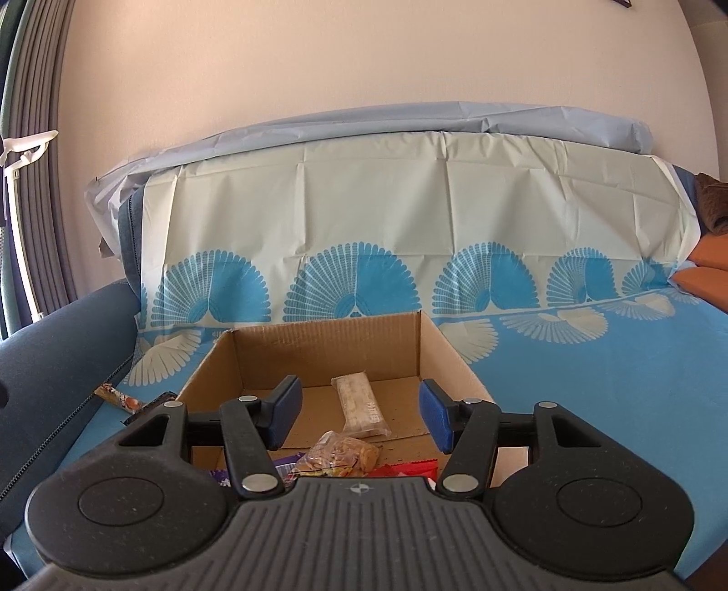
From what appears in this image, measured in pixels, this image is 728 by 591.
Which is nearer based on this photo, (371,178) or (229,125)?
(371,178)

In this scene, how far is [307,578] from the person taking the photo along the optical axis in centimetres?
3.5

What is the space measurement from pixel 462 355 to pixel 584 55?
1.126m

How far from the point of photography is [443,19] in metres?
0.717

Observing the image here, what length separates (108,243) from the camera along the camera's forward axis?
0.688 metres

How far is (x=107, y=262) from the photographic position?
870 millimetres

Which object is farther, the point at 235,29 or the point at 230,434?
the point at 235,29

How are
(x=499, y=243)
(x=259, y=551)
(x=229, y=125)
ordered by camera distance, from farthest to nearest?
(x=229, y=125)
(x=499, y=243)
(x=259, y=551)

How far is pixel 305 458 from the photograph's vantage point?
303 mm

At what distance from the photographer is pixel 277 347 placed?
463mm

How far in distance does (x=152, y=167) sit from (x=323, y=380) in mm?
671

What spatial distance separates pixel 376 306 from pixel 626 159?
90.6 cm

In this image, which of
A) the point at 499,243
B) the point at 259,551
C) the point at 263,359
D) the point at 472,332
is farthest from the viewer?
the point at 499,243

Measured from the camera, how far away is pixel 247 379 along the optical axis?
1.579 ft

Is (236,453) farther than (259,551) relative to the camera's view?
Yes

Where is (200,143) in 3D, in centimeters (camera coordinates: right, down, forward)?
(-38.8, -39.1, 69.3)

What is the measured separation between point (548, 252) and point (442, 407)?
79.1 centimetres

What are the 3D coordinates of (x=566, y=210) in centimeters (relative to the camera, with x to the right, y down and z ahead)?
(52.0, -23.8, 72.4)

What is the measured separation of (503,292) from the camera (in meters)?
0.719

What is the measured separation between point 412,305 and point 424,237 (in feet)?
0.484

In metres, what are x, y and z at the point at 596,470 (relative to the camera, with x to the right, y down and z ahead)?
(0.049, 0.034, 0.051)

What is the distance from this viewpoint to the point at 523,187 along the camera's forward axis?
71.9 centimetres

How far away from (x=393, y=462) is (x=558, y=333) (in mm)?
478
